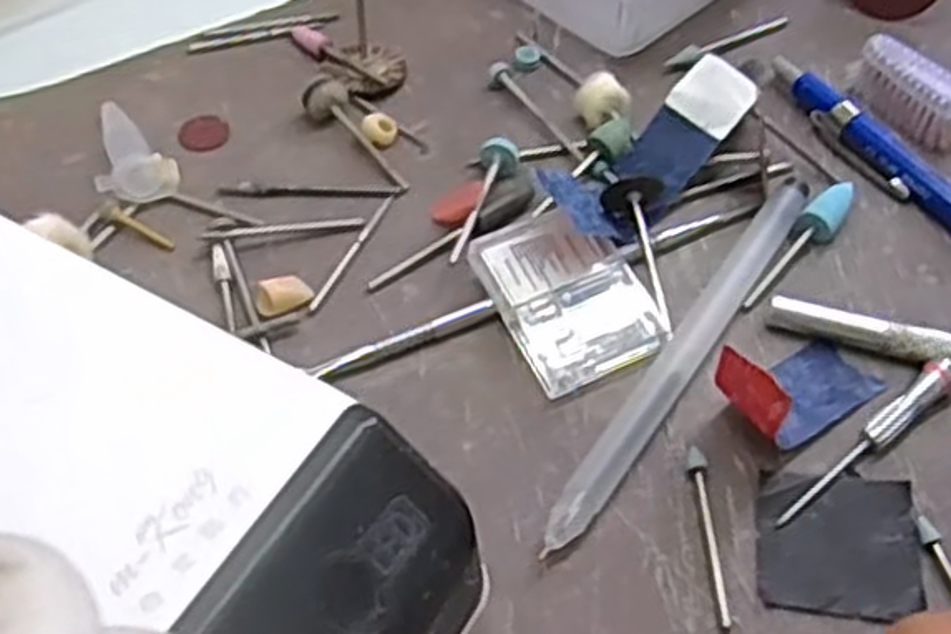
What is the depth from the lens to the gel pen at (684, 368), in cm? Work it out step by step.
Edge pixels: (803, 183), (539, 558)
True size parallel to the image plane ~ 11.1 cm
Apparent size = sqrt((803 - 539)**2 + (558 - 183)**2) = 459 px
Focal length ~ 1100 px
Depth = focal length * true size / apparent size = 1100 * 11.1 / 459 = 26.6 cm
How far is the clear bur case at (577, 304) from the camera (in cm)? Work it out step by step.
Edge pixels: (523, 218), (609, 374)
True size parallel to the image plane ~ 4.4 cm
Apparent size = sqrt((609 - 523)**2 + (374 - 218)**2) = 178 px
Depth = focal length * true size / apparent size = 1100 * 4.4 / 178 = 27.2 cm
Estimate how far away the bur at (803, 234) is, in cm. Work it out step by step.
Edge pixels: (835, 184), (752, 307)
True size parallel to the image plane ~ 3.9 cm
Apparent size = sqrt((835 - 752)**2 + (307 - 184)**2) = 148 px
Depth = focal length * true size / apparent size = 1100 * 3.9 / 148 = 29.0 cm
